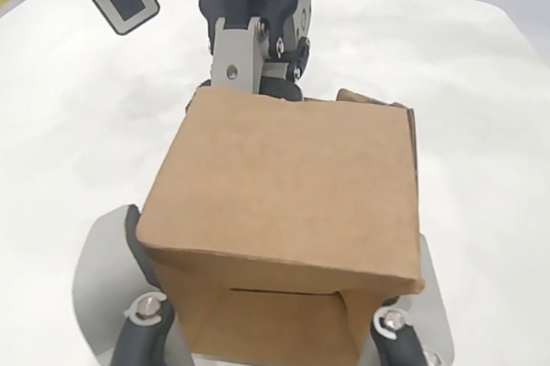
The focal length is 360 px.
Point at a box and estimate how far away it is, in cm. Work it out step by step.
Location: (279, 228)
Endpoints: (138, 226), (418, 236)
Apparent span = sqrt((418 - 138)^2 + (236 - 226)^2) = 280 px
Real span: about 8.0 cm
Distance from the camera = focal length * real span / apparent span = 360 * 8.0 / 280 = 10.3 cm
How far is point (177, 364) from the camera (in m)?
0.089
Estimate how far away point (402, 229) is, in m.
0.105
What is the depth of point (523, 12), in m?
2.013
